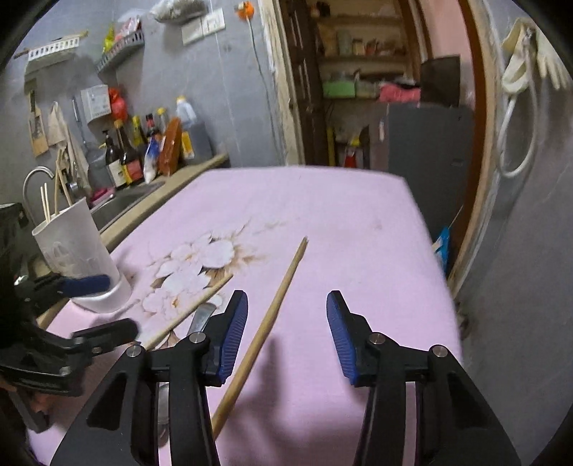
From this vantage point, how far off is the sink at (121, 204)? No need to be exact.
about 0.64 m

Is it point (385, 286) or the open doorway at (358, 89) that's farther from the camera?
the open doorway at (358, 89)

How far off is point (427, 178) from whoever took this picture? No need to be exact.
about 0.88 m

